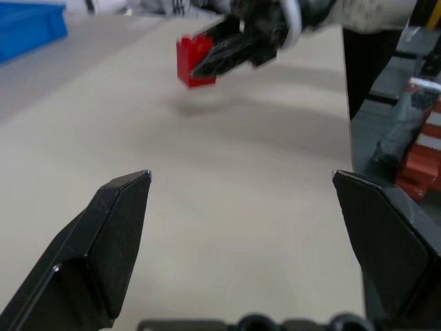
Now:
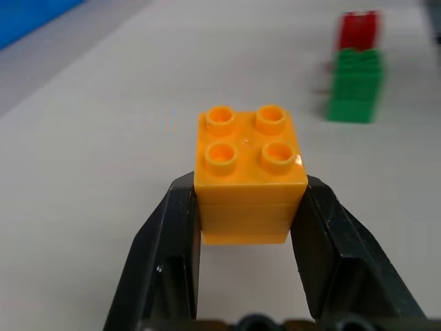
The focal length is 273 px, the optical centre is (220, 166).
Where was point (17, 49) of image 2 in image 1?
out of view
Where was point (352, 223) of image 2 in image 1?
on the gripper
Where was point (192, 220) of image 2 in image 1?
on the gripper
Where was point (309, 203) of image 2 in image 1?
on the gripper
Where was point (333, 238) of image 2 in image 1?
on the gripper
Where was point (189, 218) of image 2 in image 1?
on the gripper
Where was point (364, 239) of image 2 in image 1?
on the gripper
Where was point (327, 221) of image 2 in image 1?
on the gripper
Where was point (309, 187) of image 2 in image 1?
on the gripper
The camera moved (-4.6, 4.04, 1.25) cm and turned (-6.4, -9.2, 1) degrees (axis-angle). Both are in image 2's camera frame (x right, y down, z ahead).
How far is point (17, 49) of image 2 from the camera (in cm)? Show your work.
Same point in image 1: out of view, so can't triangulate
Estimated depth ≈ 42.5 cm
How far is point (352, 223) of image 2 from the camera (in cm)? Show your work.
Same point in image 1: it moves with the camera, so can't triangulate
Estimated depth ≈ 6.7 cm
